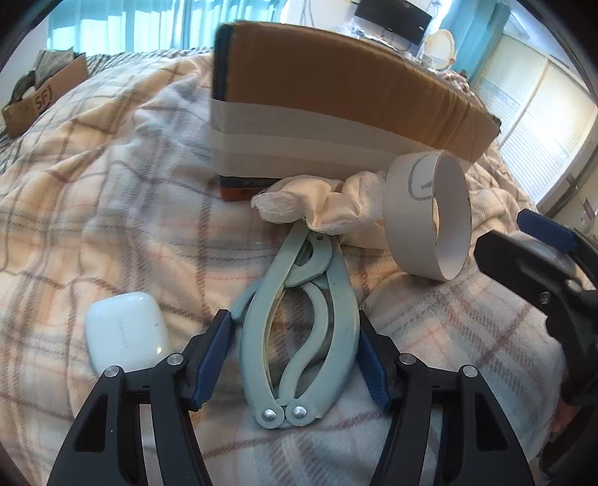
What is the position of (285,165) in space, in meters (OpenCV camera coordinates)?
(-0.003, -0.052, 0.124)

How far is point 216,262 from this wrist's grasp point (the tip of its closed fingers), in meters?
0.053

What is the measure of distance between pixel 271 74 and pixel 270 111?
2.0 centimetres

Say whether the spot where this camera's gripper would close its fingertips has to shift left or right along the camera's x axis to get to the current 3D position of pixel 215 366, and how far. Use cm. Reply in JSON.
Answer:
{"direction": "left", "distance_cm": 3.0}

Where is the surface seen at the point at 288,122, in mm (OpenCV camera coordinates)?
(-1, -66, 100)

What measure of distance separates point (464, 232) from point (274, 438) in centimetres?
17.6

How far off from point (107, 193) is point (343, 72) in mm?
159

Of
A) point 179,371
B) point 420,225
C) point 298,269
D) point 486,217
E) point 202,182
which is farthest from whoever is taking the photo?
point 486,217

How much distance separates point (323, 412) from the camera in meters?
0.075

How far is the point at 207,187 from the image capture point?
14.3cm

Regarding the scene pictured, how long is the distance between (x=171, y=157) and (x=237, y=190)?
0.192ft

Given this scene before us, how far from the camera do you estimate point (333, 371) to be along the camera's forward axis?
0.084m

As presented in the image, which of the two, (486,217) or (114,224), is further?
(486,217)

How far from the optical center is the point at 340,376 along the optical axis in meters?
0.082

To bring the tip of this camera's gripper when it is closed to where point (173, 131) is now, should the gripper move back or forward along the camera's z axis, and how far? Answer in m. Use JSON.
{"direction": "forward", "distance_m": 0.020}

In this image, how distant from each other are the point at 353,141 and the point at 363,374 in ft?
0.384

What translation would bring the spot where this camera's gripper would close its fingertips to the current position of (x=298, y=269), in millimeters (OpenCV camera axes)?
(5, -28, -13)

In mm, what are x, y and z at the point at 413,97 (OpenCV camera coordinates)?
(67, -86, 89)

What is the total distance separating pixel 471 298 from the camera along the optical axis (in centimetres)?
9.3

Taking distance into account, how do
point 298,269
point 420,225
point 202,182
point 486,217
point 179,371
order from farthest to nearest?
point 486,217, point 202,182, point 298,269, point 420,225, point 179,371

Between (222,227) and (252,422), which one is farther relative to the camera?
(222,227)

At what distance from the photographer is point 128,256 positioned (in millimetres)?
114

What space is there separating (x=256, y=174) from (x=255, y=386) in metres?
0.111

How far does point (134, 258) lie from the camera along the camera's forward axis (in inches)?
4.48

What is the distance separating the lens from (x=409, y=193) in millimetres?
100

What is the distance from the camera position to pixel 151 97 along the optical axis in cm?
17.0

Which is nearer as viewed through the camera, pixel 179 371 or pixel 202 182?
pixel 179 371
